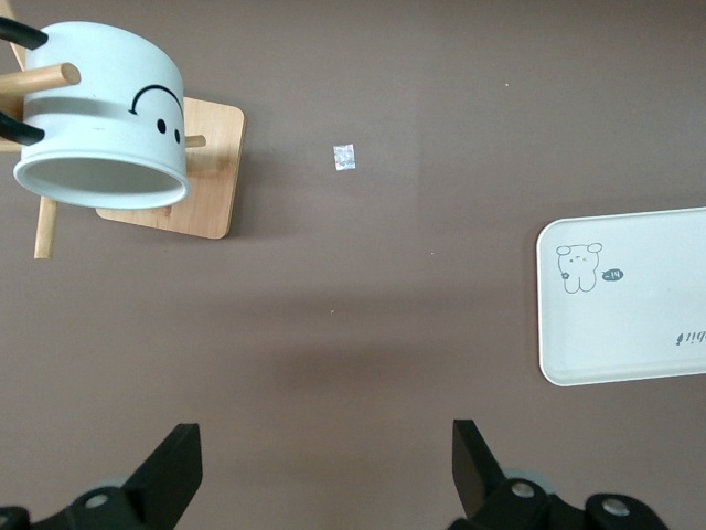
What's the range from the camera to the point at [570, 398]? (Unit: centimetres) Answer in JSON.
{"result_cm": 57.0}

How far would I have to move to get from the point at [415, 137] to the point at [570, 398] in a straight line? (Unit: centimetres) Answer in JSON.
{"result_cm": 40.1}

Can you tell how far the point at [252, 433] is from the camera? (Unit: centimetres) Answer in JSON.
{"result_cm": 56.6}

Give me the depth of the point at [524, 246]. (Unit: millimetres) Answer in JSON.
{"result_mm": 544}

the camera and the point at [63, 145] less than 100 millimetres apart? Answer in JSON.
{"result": false}

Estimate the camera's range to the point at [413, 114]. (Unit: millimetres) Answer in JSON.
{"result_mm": 520}

